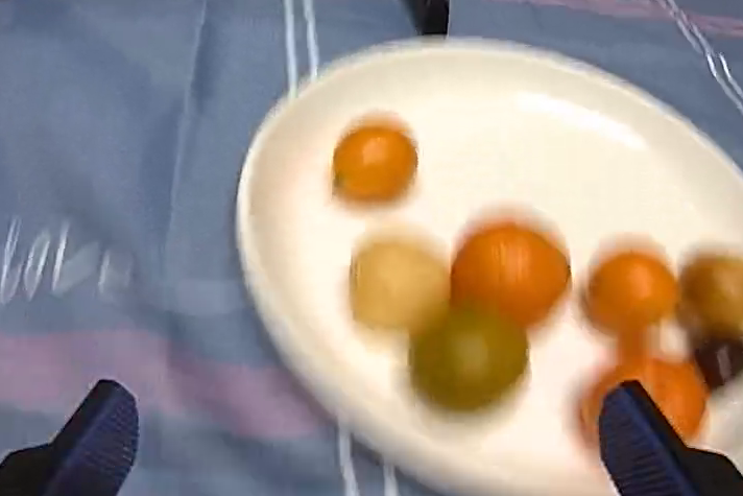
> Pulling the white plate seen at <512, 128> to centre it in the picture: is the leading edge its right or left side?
left
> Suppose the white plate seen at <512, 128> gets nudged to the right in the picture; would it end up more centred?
no
